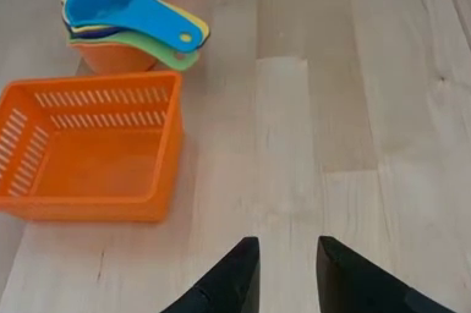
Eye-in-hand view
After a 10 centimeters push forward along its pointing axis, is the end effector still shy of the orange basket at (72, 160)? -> yes
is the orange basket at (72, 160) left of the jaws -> yes
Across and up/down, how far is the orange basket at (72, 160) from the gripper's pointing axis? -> 16.6 centimeters left and 4.5 centimeters down
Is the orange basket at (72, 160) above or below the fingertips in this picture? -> above
